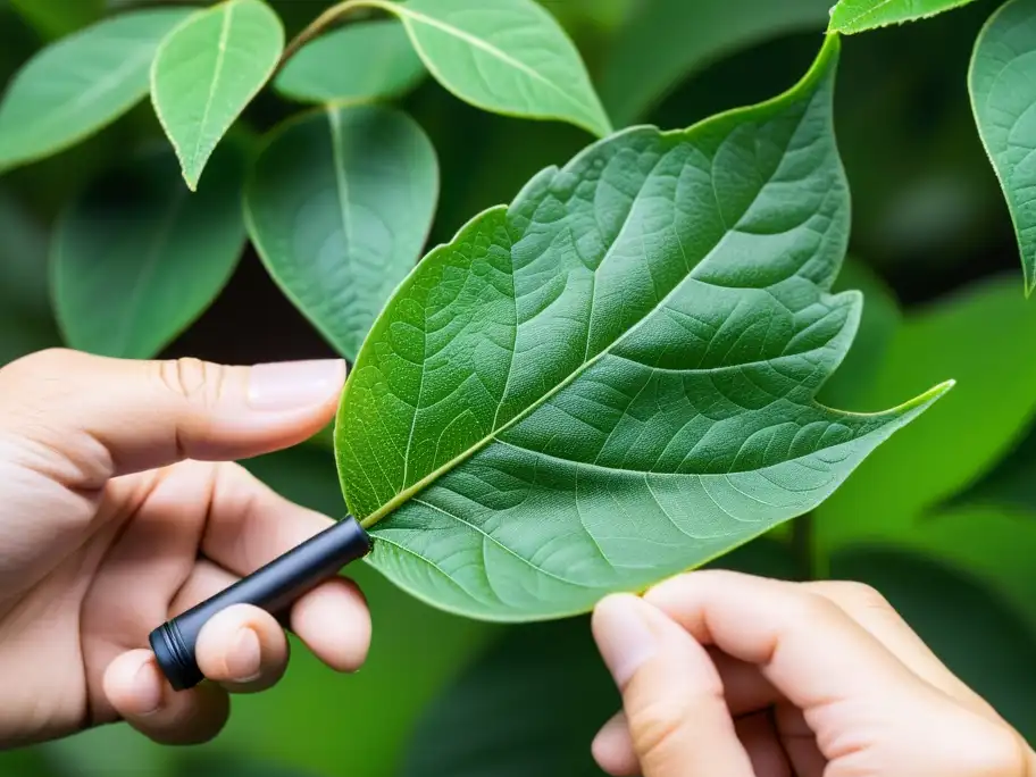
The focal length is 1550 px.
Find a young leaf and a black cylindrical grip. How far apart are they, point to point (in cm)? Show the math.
Young leaf: at (615, 369), depth ≈ 34.3 cm
Black cylindrical grip: at (260, 594), depth ≈ 35.8 cm
Offset across the image ≈ 9.6 cm
Depth offset = 35.8 - 34.3 = 1.5 cm
Total distance = sqrt(offset across the image^2 + depth offset^2) = sqrt(9.6^2 + 1.5^2) = 9.7 cm
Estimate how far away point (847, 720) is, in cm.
33.4
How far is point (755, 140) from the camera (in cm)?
33.8
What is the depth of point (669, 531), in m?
0.337
